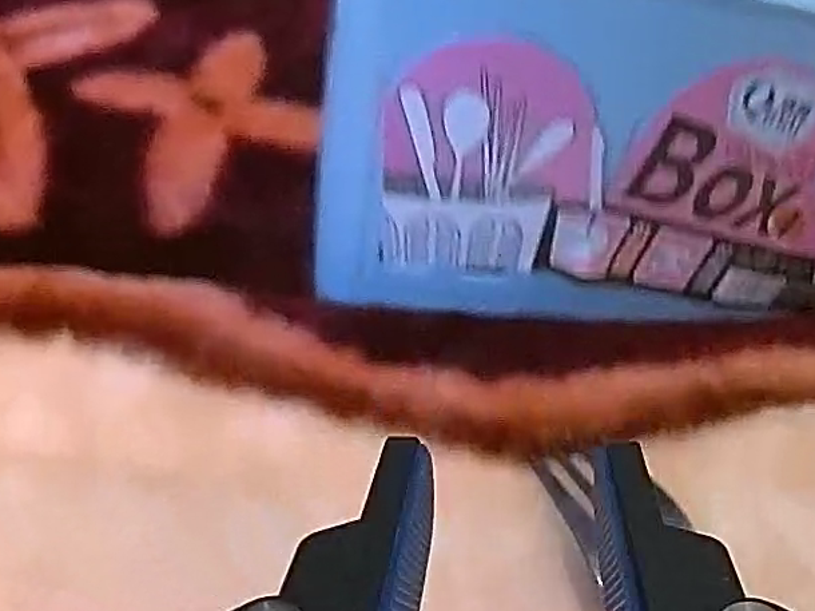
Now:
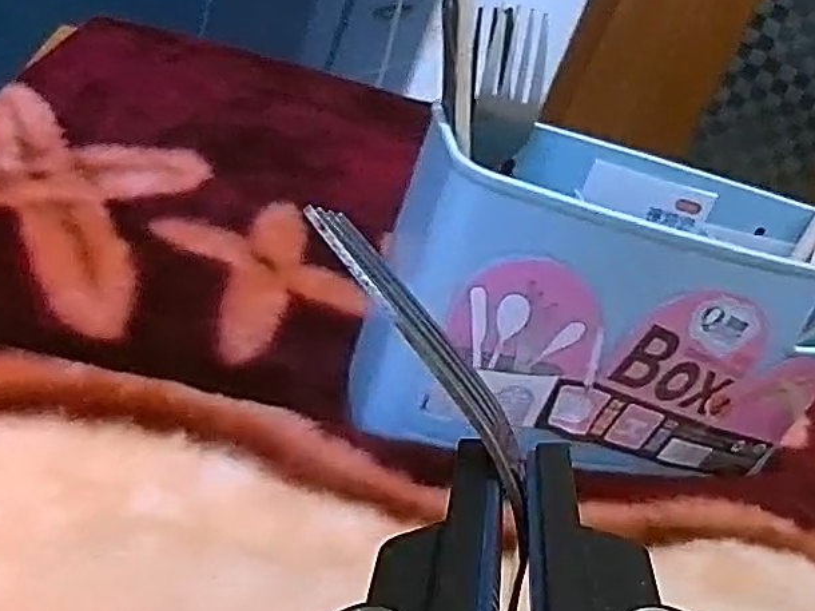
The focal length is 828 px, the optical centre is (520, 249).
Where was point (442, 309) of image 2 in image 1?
[371, 123]
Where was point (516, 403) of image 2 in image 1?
[501, 241]
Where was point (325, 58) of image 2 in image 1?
out of view
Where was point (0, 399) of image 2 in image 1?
out of view
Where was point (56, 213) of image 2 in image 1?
out of view
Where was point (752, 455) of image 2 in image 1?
out of view
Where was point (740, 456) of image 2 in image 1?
out of view
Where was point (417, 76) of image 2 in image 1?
out of view
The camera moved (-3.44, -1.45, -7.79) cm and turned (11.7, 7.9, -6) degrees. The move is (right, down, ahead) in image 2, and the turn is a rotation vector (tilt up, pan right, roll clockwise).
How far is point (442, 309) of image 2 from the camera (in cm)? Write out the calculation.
Same point in image 1: (371, 123)
Lens distortion: small
With the camera's turn undone = (371, 123) rotated by (-11.7, -7.9, 6) degrees = (257, 270)
Disparity in x = 257 - 442 = -185 px
Pixels from centre = 257 - 520 = -263 px
Depth = (focal length · move right - pixels from centre · move ahead) / disparity = (828 · (-3.44) - (-263) · (-7.79)) / (-185) = (-2848.32 - 2048.77) / (-185) = -4897.09 / (-185) = 26.5 cm
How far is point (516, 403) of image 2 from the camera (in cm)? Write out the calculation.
Same point in image 1: (501, 241)
Lens distortion: small
With the camera's turn undone = (501, 241) rotated by (-11.7, -7.9, 6) degrees = (376, 405)
Disparity in x = 376 - 516 = -140 px
Pixels from centre = 376 - 520 = -144 px
Depth = (focal length · move right - pixels from centre · move ahead) / disparity = (828 · (-3.44) - (-144) · (-7.79)) / (-140) = (-2848.32 - 1121.76) / (-140) = -3970.08 / (-140) = 28.4 cm
